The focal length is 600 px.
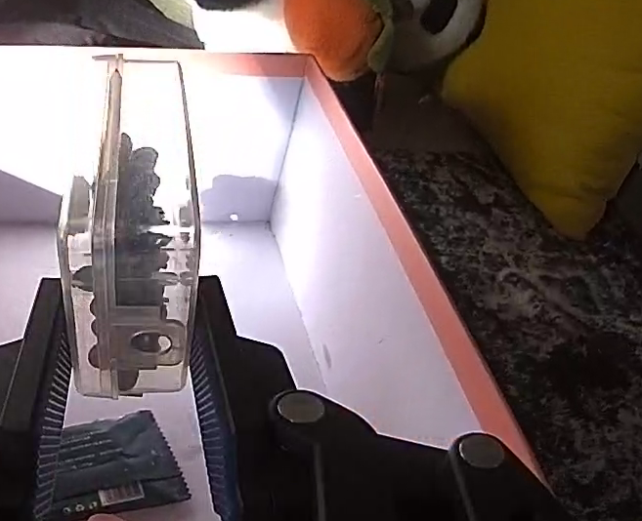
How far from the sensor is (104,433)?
0.27 meters

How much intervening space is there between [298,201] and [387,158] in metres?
0.18

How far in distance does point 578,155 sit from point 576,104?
1.65 inches

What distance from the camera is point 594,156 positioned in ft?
1.54

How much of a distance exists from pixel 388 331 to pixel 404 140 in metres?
0.32

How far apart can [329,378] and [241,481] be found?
253 millimetres

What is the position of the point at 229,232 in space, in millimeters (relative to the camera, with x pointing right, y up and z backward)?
(-61, 19, -396)

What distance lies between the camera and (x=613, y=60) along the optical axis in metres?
0.45

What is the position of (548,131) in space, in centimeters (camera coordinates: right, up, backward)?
(20.5, 10.0, -49.4)

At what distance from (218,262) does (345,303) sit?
4.23 inches

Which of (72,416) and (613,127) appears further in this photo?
(613,127)

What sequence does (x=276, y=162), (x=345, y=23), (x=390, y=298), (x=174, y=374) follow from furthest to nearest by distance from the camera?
(x=345, y=23) > (x=276, y=162) > (x=390, y=298) > (x=174, y=374)

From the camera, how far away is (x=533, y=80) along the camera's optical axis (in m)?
0.51

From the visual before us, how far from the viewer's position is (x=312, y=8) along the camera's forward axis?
42.5 centimetres

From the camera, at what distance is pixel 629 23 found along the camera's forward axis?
1.421 ft

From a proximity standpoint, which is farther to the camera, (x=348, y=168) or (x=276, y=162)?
(x=276, y=162)

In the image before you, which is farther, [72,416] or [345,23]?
[345,23]

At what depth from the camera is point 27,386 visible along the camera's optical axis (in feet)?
0.26

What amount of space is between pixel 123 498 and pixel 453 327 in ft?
0.51

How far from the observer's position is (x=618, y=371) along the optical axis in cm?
39.4

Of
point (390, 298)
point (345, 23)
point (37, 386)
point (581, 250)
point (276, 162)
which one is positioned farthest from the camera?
point (581, 250)

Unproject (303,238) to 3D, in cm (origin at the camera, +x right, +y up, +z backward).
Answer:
(-1.0, 1.3, -35.5)

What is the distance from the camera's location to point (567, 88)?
18.81 inches
